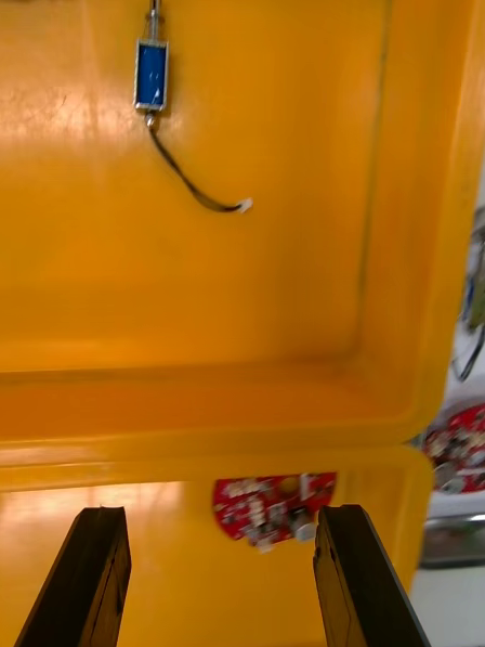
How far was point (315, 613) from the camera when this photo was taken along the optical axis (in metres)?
0.354

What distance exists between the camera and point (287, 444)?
8.48 inches

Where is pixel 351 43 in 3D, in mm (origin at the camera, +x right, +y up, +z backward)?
(56, 144, -218)

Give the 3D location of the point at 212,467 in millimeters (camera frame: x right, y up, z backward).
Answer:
(-15, -73, -215)

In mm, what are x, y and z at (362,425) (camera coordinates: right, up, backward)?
(60, -51, -217)

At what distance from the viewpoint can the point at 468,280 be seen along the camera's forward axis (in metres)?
0.267

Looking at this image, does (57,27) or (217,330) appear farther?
(217,330)

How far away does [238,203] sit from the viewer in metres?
0.237

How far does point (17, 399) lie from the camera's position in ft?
0.746

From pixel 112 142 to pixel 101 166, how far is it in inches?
0.53

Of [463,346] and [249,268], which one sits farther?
[463,346]

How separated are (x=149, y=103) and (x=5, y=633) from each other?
38.6 cm

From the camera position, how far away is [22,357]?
0.249 meters

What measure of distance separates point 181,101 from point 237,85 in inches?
1.19

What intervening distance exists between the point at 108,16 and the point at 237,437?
0.701ft

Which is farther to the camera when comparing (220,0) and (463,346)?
(463,346)

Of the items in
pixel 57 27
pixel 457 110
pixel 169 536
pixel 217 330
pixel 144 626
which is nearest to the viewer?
pixel 457 110

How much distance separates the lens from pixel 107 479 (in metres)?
0.211

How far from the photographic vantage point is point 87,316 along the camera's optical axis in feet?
0.810

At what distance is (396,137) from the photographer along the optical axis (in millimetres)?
220

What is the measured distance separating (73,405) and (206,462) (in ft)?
0.253

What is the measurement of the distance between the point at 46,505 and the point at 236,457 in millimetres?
160

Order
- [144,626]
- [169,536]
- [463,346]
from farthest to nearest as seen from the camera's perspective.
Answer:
[144,626]
[169,536]
[463,346]
